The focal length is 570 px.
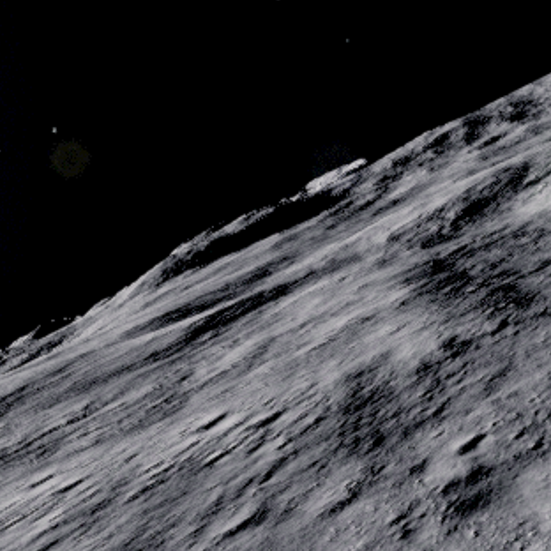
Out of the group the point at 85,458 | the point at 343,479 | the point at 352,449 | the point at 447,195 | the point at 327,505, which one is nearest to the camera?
the point at 327,505

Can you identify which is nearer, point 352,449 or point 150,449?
point 352,449

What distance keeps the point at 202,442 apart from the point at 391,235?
3643cm

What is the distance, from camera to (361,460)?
1421cm

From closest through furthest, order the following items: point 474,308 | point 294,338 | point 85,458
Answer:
point 474,308
point 85,458
point 294,338

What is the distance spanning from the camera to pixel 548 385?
14.2m

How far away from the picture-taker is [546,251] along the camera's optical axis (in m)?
26.4

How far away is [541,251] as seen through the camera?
2678 centimetres

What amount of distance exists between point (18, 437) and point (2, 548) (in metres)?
17.4

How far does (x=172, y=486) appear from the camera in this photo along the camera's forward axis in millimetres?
17304

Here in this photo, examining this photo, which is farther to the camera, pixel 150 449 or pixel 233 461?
pixel 150 449

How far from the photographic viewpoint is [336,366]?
72.5 ft

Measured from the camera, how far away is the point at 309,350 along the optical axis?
25762mm

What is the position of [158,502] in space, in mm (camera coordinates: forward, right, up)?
(16587, -3374, -5993)

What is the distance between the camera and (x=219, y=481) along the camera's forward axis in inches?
642

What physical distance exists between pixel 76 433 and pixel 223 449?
13.7 meters

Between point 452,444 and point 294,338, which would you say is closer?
point 452,444

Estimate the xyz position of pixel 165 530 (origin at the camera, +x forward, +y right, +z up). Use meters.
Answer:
(14.61, -2.78, -5.87)

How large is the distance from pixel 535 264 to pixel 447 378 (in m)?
10.6

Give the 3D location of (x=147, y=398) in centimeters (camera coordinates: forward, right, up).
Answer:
(3024, -684, -610)

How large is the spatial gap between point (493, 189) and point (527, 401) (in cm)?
4062

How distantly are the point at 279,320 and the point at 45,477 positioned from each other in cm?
1607

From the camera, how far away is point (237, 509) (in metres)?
14.2
